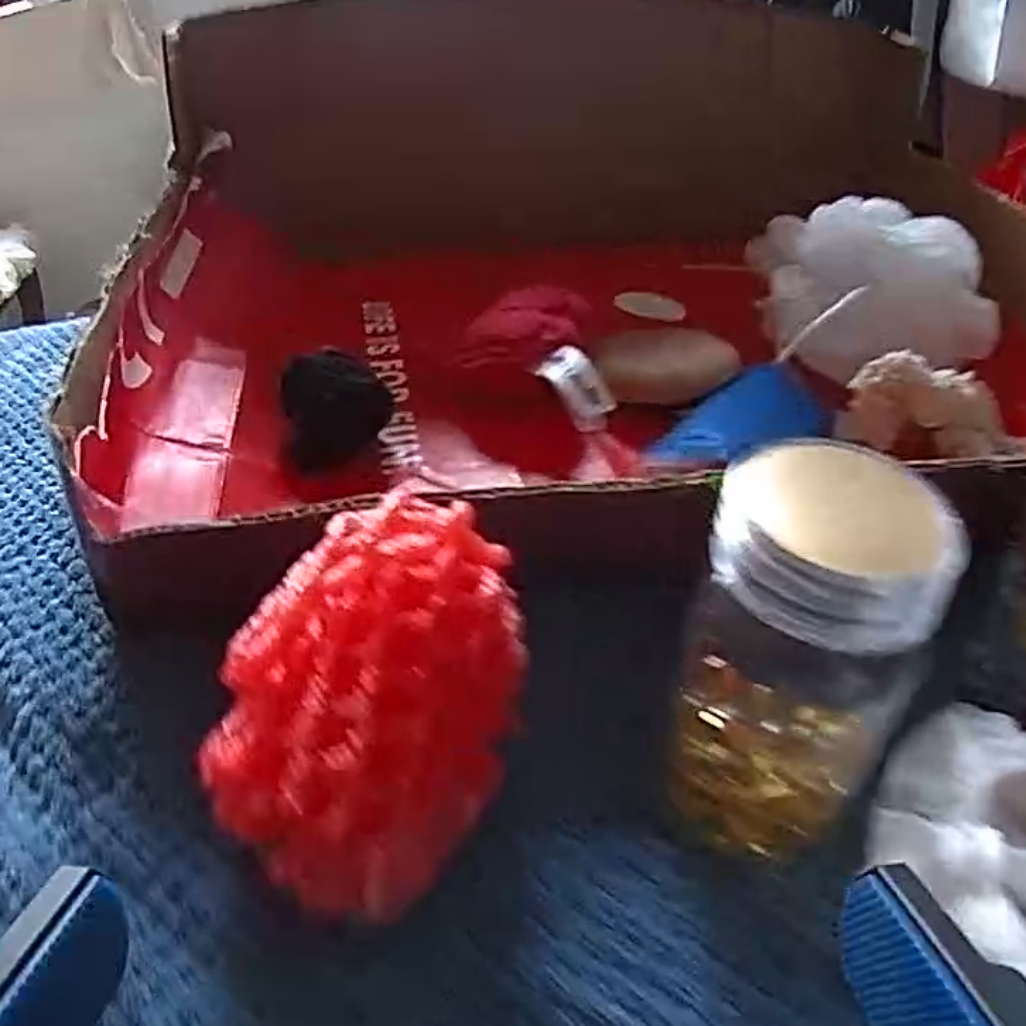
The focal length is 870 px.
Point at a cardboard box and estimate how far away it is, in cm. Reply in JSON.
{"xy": [475, 119], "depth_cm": 33.7}
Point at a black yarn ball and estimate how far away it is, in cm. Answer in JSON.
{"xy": [334, 399], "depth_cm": 23.9}
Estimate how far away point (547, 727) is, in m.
0.184
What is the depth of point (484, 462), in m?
0.251
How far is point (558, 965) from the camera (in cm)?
14.4
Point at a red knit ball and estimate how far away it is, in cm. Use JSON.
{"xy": [380, 667], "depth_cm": 13.7}
